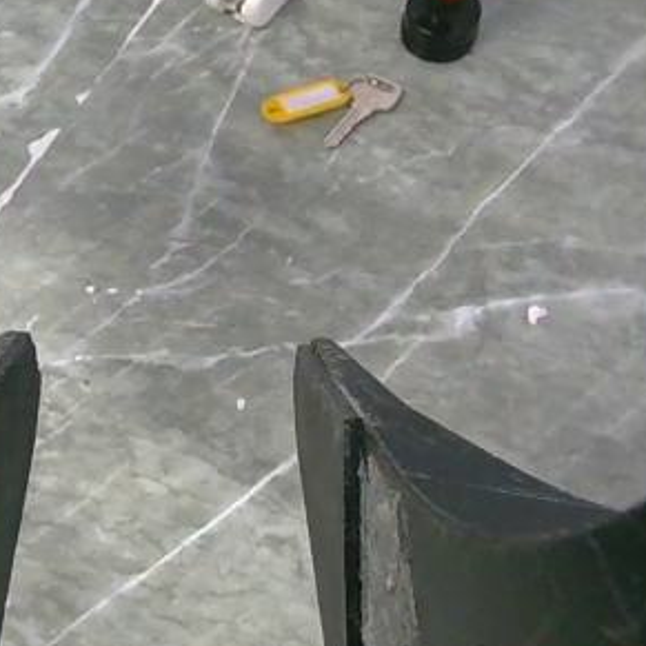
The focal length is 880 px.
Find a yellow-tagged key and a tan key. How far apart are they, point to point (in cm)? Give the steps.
Yellow-tagged key: pixel (327, 96), depth ≈ 45.9 cm
Tan key: pixel (371, 96), depth ≈ 46.1 cm
Difference in the image plane ≈ 2.4 cm
Depth difference = 46.1 − 45.9 = 0.2 cm
Total distance = √(difference in the image plane² + depth difference²) = √(2.4² + 0.2²) = 2.4 cm
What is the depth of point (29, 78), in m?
0.491
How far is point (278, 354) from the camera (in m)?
0.402
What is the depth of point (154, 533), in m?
0.370
